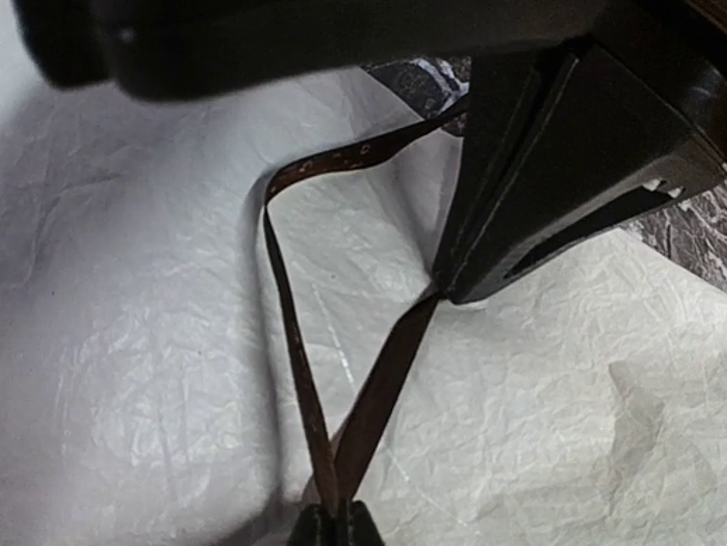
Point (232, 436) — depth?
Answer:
10 cm.
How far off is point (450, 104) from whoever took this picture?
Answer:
18 cm.
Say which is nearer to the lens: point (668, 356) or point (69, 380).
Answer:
Point (69, 380).
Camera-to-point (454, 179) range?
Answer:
15 cm.
